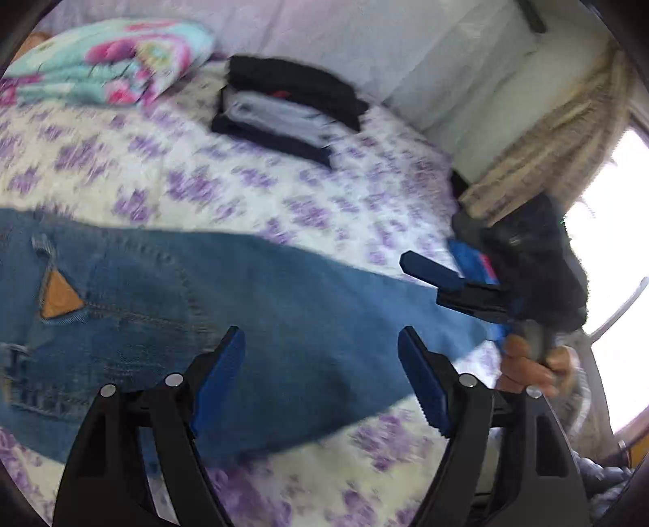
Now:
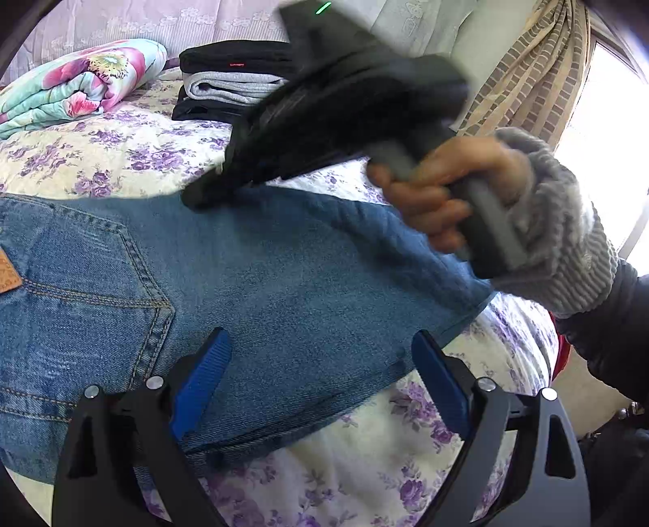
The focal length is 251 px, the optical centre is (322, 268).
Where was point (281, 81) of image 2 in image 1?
[317, 118]
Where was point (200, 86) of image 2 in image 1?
[240, 108]
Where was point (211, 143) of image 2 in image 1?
[243, 175]
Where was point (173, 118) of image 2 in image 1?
[209, 129]
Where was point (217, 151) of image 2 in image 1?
[247, 187]
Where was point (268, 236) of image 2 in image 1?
[283, 299]
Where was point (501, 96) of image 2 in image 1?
[520, 163]
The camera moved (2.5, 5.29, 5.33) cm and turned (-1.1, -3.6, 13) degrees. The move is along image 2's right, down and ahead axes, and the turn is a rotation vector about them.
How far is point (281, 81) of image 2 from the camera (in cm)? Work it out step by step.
Match in image 1: (317, 118)
Lens distortion: too large to triangulate
Depth ≈ 36.5 cm
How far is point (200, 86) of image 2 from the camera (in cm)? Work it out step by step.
Match in image 1: (240, 108)
Lens distortion: too large to triangulate
Depth ≈ 29.2 cm
